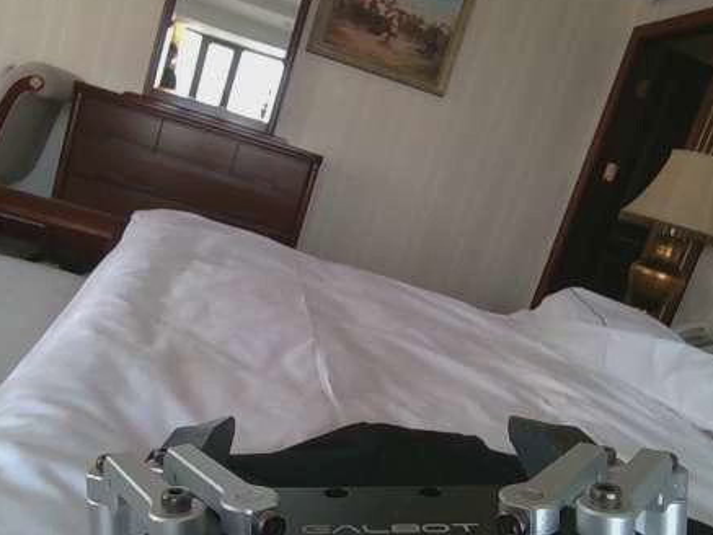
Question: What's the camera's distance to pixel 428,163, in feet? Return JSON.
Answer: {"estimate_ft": 12.2}

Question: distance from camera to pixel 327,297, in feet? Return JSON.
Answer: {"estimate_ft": 3.9}

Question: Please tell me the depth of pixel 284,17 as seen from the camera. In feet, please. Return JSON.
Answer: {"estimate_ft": 11.0}

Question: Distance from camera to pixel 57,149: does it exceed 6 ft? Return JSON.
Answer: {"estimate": true}

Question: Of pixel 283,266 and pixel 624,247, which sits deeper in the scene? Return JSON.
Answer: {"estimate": "pixel 624,247"}

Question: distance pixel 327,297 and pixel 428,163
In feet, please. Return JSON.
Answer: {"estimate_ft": 8.7}

